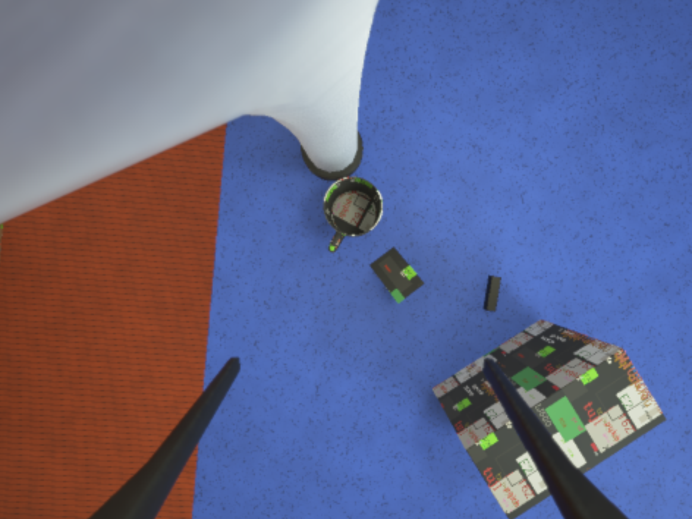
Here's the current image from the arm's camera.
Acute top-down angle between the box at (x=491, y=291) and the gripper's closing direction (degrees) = 81
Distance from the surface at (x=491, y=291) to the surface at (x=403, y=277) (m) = 0.13
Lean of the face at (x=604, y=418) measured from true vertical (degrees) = 90
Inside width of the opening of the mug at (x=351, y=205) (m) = 0.07
